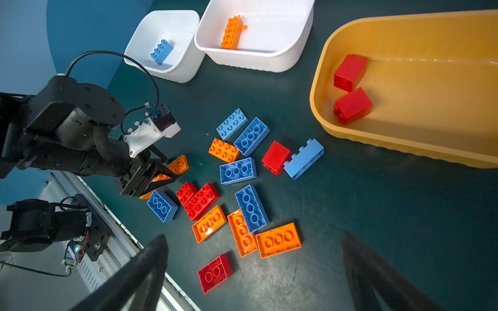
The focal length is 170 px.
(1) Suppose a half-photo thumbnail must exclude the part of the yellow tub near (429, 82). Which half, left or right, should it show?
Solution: left
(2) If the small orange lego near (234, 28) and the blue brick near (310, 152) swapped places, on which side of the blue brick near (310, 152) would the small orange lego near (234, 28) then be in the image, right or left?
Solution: right
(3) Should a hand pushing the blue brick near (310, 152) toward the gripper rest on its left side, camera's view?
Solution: no
